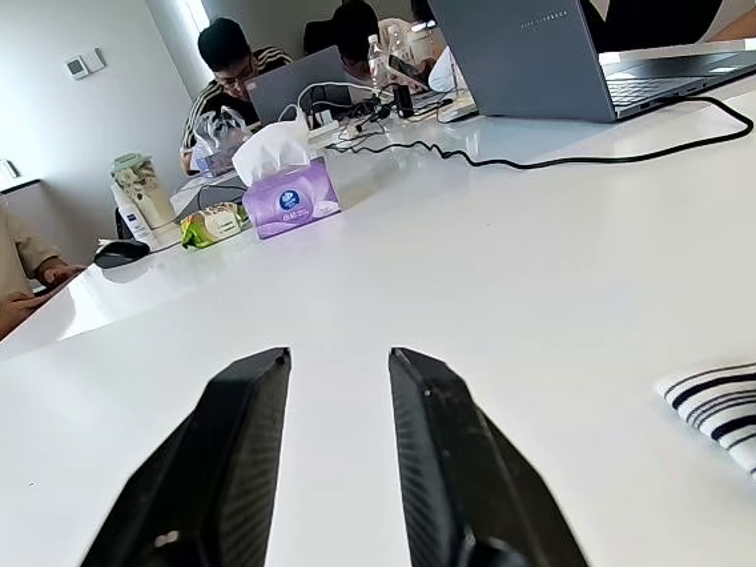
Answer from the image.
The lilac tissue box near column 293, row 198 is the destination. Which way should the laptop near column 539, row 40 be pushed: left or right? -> left
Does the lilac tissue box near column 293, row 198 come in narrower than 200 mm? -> yes
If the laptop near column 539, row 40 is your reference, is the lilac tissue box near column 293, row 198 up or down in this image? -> down
